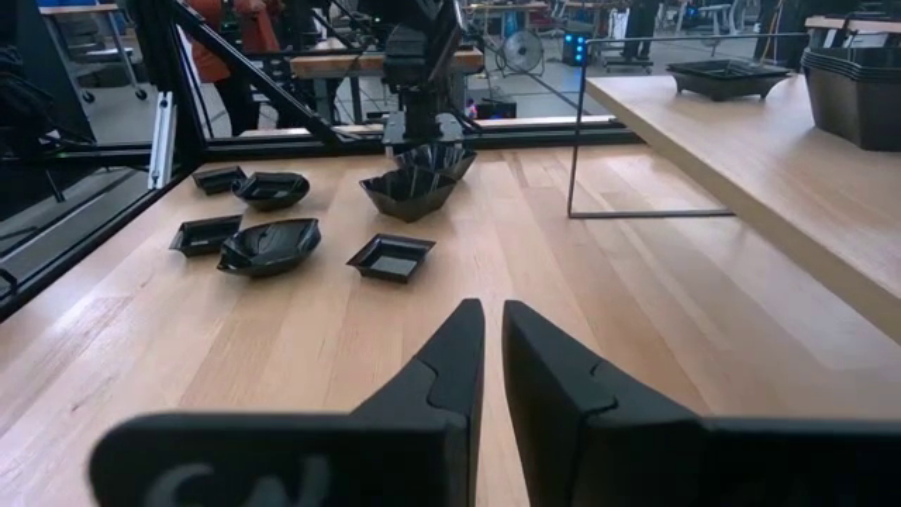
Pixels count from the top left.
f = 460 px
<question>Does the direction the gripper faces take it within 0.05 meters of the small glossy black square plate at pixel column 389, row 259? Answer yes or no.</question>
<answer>No.</answer>
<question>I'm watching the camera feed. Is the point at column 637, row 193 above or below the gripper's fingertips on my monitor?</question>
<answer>Above.</answer>
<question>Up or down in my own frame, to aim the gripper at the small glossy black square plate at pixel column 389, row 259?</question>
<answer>Down.</answer>
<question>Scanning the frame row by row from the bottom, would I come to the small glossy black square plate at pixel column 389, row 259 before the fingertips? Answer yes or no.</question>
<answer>No.</answer>
